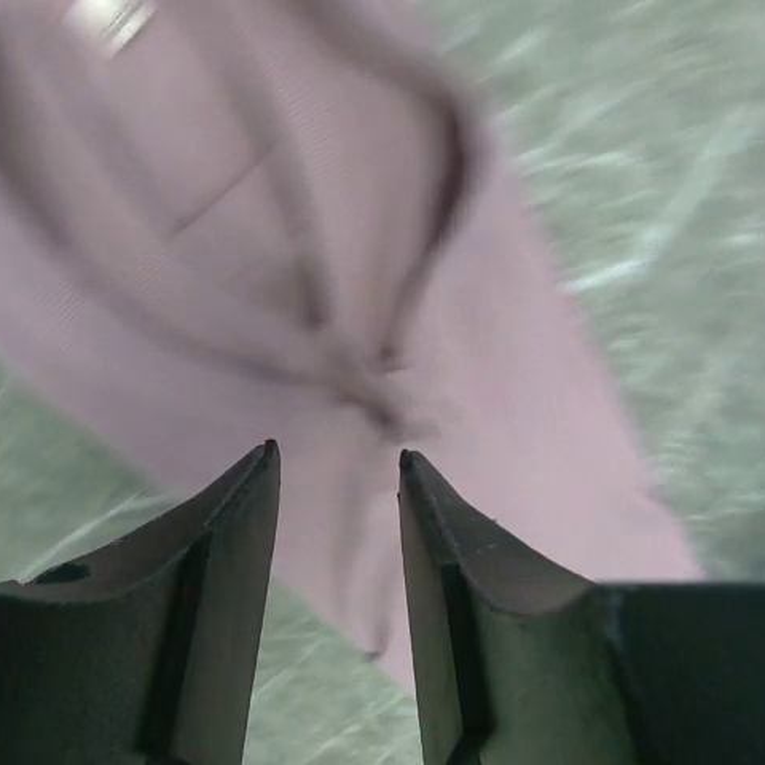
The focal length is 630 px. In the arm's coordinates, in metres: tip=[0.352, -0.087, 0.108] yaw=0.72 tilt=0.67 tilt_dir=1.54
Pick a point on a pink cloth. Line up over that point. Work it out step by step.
Pink cloth: at (228, 235)
Spot straight below the gripper: (223, 340)
Error right in the image: about 0.005 m
Error up in the image: about 0.037 m
Image right, in the arm's axes = (cos(yaw), sin(yaw)) = (cos(0.72), sin(0.72)) = (0.752, 0.659)
Image up, in the arm's axes = (-sin(yaw), cos(yaw)) = (-0.659, 0.752)
Move = error right * image right + error up * image up = 0.005 * (0.752, 0.659) + 0.037 * (-0.659, 0.752) = (-0.021, 0.031) m
Goal = tip + move = (0.352, -0.087) + (-0.021, 0.031) = (0.331, -0.056) m
Length of the move = sqrt((-0.021)^2 + 0.031^2) = 0.037 m
Lined up before the move (within 0.02 m)? 0.037 >= 0.02, so no
